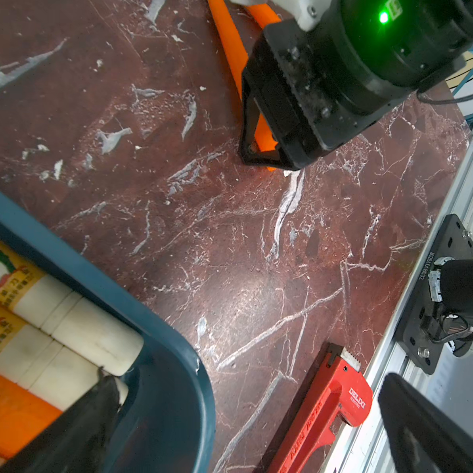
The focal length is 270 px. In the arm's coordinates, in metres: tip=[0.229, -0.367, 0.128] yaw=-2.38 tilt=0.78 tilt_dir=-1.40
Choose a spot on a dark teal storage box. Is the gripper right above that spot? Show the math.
Dark teal storage box: pixel (167, 424)
Where the gripper would land: (174, 331)
Offset right in the picture ≈ -0.013 m
Offset up in the picture ≈ -0.038 m
Picture right, in the arm's axes = (cos(yaw), sin(yaw)) = (cos(-2.38), sin(-2.38)) = (-0.724, -0.690)
Picture up, in the arm's axes = (-sin(yaw), cos(yaw)) = (0.690, -0.724)
Move = offset right × picture right + offset up × picture up = -0.013 × (-0.724, -0.690) + (-0.038) × (0.690, -0.724) = (-0.017, 0.036) m
New position = tip + move = (0.229, -0.367) + (-0.017, 0.036) = (0.212, -0.331) m
Distance to move = √((-0.017)² + 0.036²) = 0.040 m
Lined up (within 0.02 m)? 0.040 ≥ 0.02, so no
